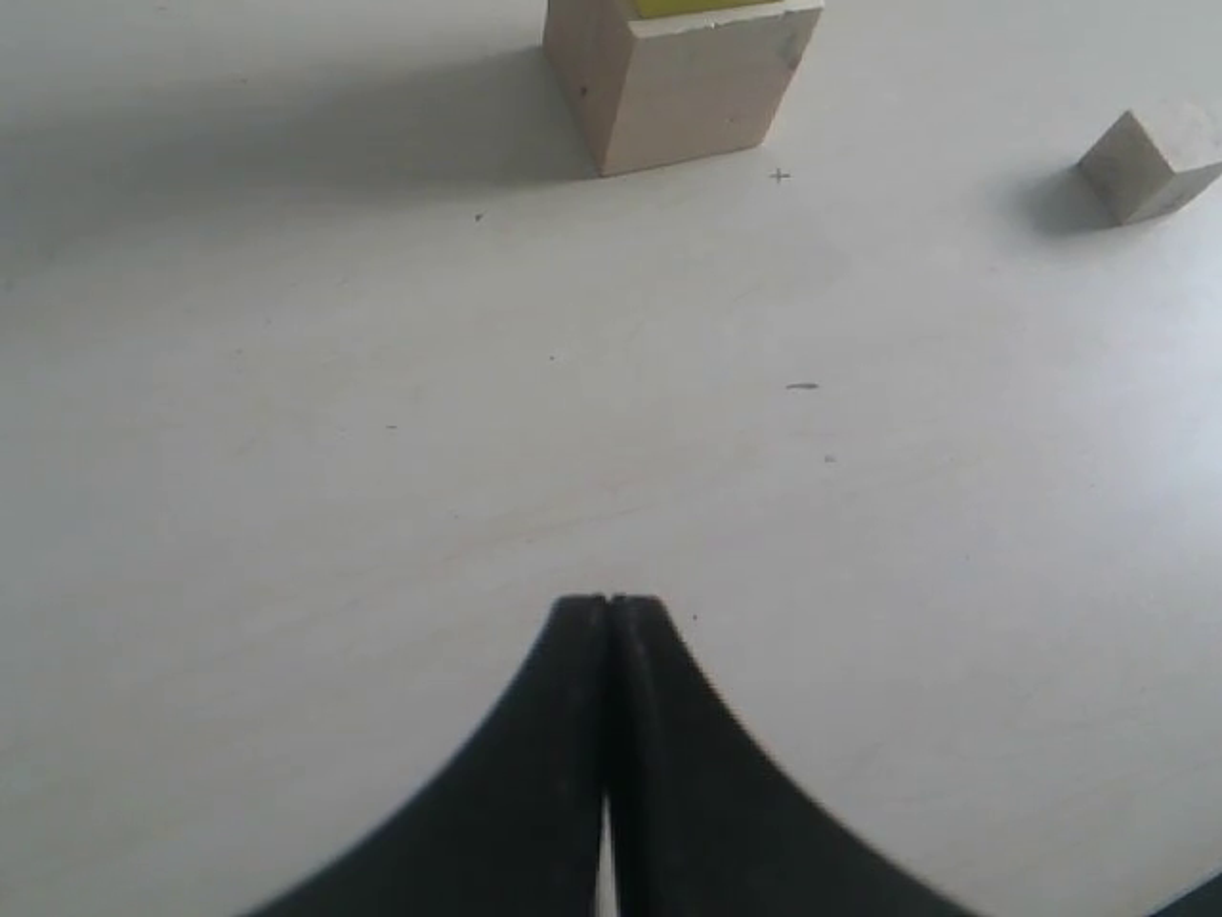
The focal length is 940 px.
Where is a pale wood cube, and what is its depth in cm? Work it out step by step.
Position in the image: (1156, 161)
Edges: (1125, 113), (1187, 200)
Apparent span = √((1187 − 1125)² + (200 − 113)²) = 107 px
Physical span ≈ 5.1 cm
Distance = focal length × physical span ÷ apparent span = 940 × 5.1 ÷ 107 = 44.8 cm
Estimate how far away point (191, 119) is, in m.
0.39
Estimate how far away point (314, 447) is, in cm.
33.8
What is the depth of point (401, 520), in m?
0.33
